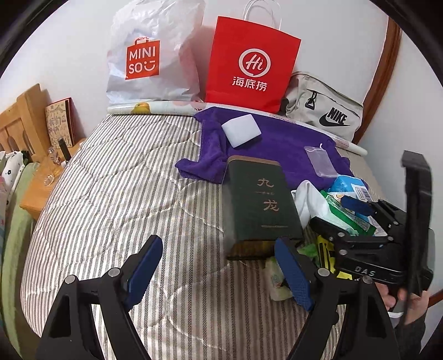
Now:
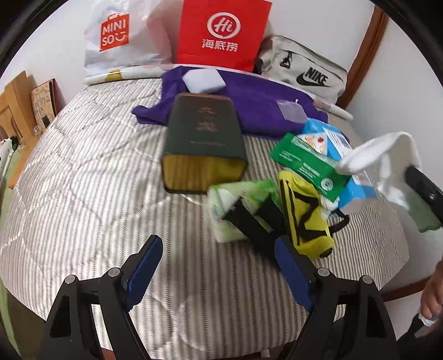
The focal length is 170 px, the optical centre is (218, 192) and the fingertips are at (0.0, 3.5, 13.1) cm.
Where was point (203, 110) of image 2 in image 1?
[262, 182]
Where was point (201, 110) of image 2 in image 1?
[260, 182]
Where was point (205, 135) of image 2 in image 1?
[271, 216]
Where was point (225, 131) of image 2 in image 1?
[286, 210]
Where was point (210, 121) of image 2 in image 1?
[272, 198]
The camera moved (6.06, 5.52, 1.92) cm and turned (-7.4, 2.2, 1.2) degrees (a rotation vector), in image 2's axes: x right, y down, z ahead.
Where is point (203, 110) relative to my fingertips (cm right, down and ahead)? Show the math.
Match in image 1: (262, 182)
Lens distortion: small
Without the rotation = (262, 182) rotated by (7.4, -2.2, -1.2) degrees = (255, 159)
Disparity in x = 255 - 203 = 52 px
Pixels from centre = 255 - 218 = 37 px
Depth = (focal length * move right - pixels from centre * move ahead) / disparity = (170 * 6.06 - 37 * 1.92) / 52 = (1030.2 - 71.04) / 52 = 959.16 / 52 = 18.4 cm
Right of the camera: about -1.8 cm
Down from the camera: about -9.7 cm
From the fingertips = (right, down, depth) - fingertips = (-1.8, -9.7, 18.4) - (0.0, 3.5, 13.1) = (-1.8, -13.2, 5.3) cm
Would the fingertips close on that exact spot? no
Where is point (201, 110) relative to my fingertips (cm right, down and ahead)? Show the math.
Match in image 1: (260, 182)
Lens distortion: small
Without the rotation = (260, 182) rotated by (7.4, -2.2, -1.2) degrees = (253, 159)
Disparity in x = 253 - 201 = 52 px
Pixels from centre = 253 - 218 = 35 px
Depth = (focal length * move right - pixels from centre * move ahead) / disparity = (170 * 6.06 - 35 * 1.92) / 52 = (1030.2 - 67.2) / 52 = 963 / 52 = 18.5 cm
Right of the camera: about -2.1 cm
Down from the camera: about -9.8 cm
From the fingertips = (right, down, depth) - fingertips = (-2.1, -9.8, 18.5) - (0.0, 3.5, 13.1) = (-2.1, -13.3, 5.4) cm
Would the fingertips close on that exact spot? no
